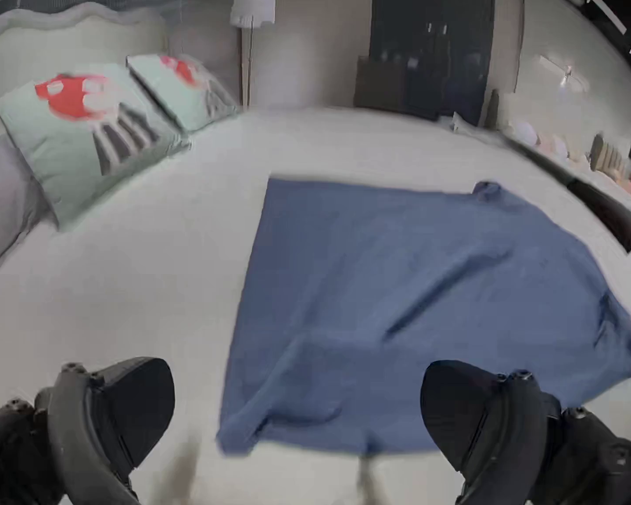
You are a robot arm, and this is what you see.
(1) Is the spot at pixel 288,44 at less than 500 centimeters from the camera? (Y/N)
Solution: Y
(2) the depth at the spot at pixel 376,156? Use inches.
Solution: I'd say 22.2 inches.
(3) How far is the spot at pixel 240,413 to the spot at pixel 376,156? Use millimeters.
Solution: It's about 575 millimeters.
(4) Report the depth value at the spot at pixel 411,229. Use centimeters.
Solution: The spot at pixel 411,229 sits about 32.1 centimeters away.
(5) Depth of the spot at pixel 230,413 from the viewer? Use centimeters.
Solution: It's about 15.0 centimeters away.
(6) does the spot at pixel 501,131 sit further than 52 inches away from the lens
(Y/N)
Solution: Y
